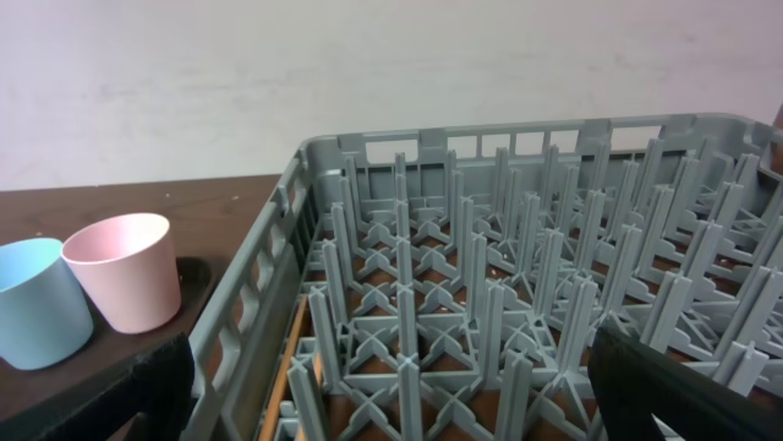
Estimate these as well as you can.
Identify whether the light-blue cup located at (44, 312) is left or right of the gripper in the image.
Left
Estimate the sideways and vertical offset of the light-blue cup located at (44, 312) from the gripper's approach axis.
0.257 m to the left, 0.115 m down
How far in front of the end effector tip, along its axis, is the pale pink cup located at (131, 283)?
Around 0.185 m
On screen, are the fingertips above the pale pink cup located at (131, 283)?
No
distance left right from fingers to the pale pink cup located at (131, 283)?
0.200 m to the left
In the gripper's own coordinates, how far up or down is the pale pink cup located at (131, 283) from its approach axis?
0.102 m down
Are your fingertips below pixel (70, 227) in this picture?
Yes
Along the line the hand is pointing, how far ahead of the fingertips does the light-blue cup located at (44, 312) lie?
Around 0.164 m
